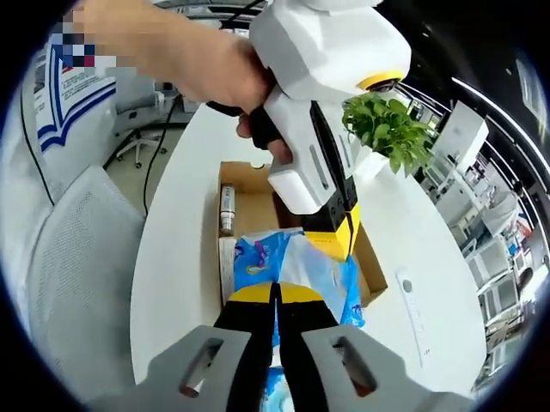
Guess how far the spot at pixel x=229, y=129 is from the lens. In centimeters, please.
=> It's roughly 65 centimeters from the lens.
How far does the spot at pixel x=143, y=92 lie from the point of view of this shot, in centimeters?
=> 124 centimeters from the camera.
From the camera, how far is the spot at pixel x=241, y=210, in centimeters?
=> It's roughly 39 centimeters from the lens.
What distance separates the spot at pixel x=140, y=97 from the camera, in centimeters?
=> Close to 127 centimeters.
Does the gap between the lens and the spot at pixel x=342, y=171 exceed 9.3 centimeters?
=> Yes
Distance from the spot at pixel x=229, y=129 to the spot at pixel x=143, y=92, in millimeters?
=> Around 1629 millimeters, point to point.
